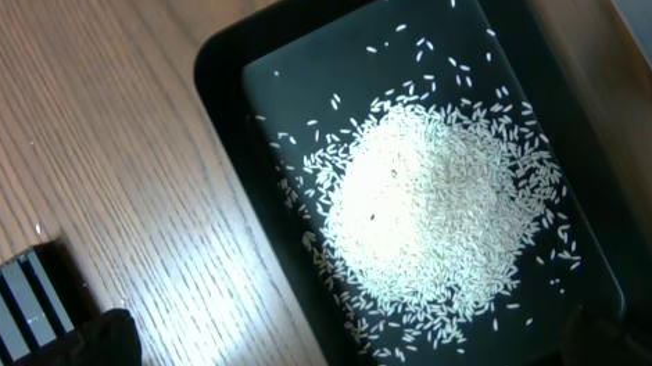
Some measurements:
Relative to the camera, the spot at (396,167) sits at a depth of 28.1 centimetres.
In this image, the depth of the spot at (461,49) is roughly 27.5 centimetres.
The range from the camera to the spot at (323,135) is 28.5 centimetres.
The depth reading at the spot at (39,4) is 30.9 centimetres.
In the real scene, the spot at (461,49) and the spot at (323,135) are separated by 10.1 centimetres, point to point.
